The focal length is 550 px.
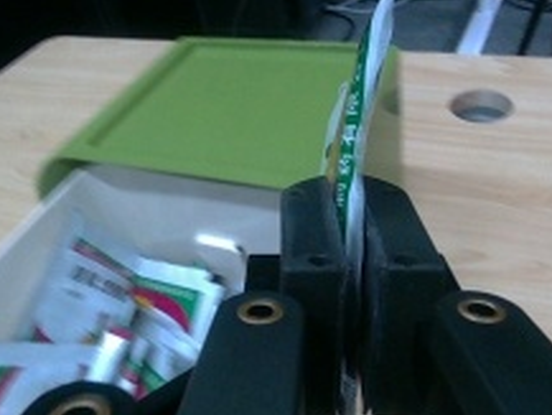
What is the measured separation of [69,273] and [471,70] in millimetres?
388

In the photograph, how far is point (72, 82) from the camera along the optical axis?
2.012 feet

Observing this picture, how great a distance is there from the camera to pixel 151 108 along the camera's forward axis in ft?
0.951

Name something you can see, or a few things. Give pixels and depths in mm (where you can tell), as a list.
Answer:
- flat printed packet (362, 98)
- lid (230, 126): 264 mm

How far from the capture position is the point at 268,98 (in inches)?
10.91

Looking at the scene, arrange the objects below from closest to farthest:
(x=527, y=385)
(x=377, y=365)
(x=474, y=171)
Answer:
(x=527, y=385)
(x=377, y=365)
(x=474, y=171)

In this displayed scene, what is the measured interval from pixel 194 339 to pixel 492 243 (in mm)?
196

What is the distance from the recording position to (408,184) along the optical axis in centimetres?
39.6

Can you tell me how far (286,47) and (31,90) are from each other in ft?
1.371

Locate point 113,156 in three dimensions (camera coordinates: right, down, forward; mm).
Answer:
(-75, -23, 255)

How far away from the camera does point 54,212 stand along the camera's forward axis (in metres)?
0.259

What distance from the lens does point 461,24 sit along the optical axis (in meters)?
1.823

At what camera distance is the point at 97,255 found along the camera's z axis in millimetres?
274

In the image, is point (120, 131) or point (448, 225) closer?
point (120, 131)

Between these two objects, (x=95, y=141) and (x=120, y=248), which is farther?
(x=120, y=248)

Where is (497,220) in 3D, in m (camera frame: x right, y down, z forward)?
(0.143, 0.008, 0.355)

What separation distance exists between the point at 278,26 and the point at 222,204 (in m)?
1.600

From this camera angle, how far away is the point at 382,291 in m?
0.077
